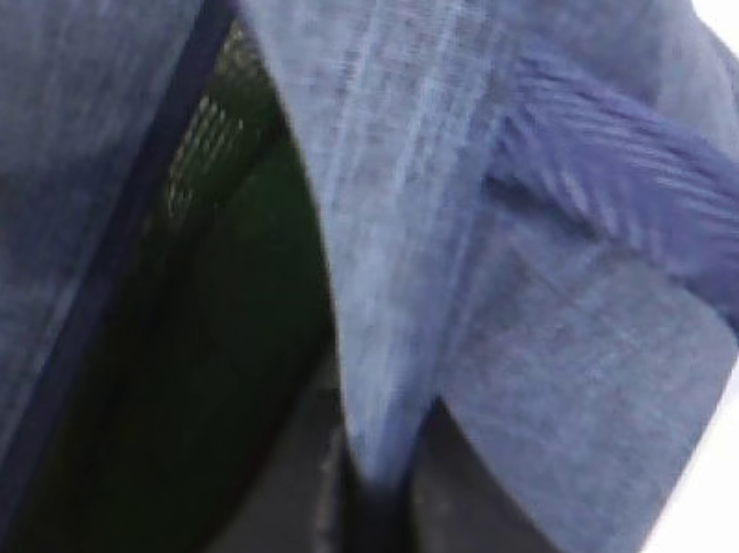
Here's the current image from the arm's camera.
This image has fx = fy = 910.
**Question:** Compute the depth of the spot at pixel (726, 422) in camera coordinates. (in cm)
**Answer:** Approximately 27.3 cm

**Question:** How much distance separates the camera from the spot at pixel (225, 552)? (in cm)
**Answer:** Approximately 8.3 cm

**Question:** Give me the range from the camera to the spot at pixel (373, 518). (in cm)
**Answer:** Approximately 9.9 cm

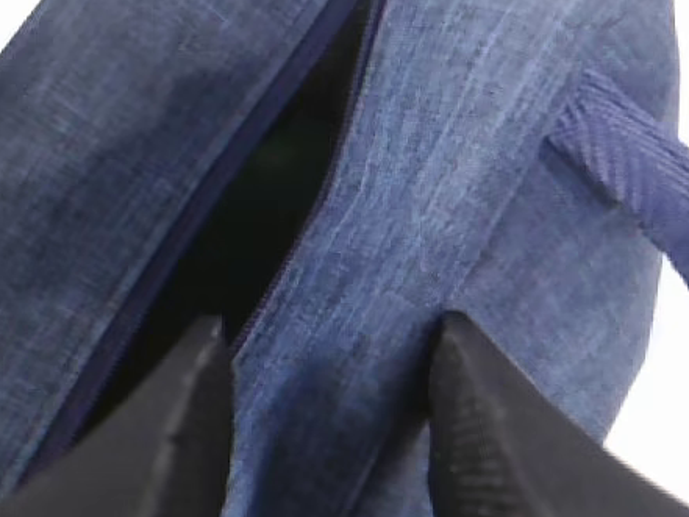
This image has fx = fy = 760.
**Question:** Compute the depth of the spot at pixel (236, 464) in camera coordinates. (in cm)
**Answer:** Approximately 12.0 cm

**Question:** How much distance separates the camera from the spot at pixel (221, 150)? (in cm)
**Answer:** Approximately 12.6 cm

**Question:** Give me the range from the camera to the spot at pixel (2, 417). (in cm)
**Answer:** Approximately 12.3 cm

